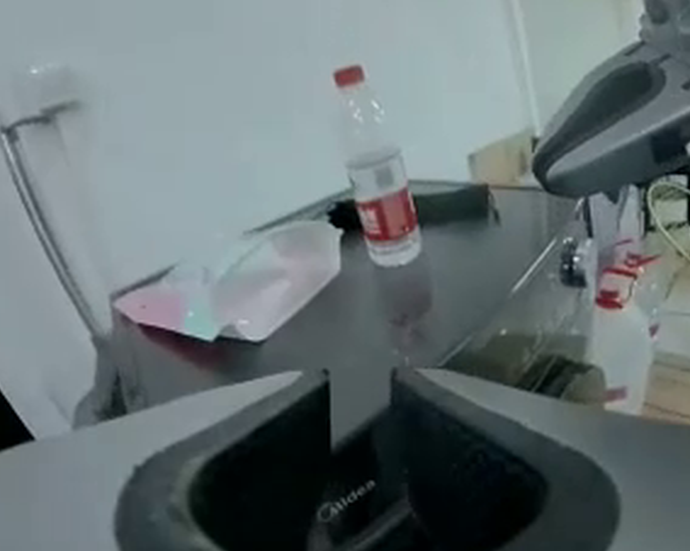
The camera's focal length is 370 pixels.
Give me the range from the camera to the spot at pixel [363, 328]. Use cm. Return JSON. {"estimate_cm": 33.6}
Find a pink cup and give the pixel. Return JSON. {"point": null}
